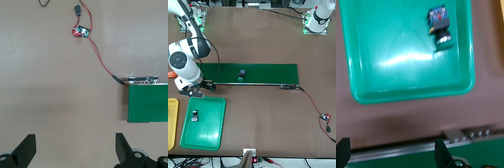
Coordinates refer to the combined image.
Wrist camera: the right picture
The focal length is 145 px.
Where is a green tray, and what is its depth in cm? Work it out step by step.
Pixel: (410, 94)
Edges: (345, 52), (473, 45)
Apparent span = sqrt((473 - 345)**2 + (52 - 45)**2) = 128 px
Physical span ~ 25.3 cm
Depth = focal length * physical span / apparent span = 145 * 25.3 / 128 = 28.7 cm
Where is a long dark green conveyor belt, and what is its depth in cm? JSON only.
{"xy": [413, 164], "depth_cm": 25.9}
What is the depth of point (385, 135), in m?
0.325
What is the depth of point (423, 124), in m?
0.322
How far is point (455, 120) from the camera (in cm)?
32.0
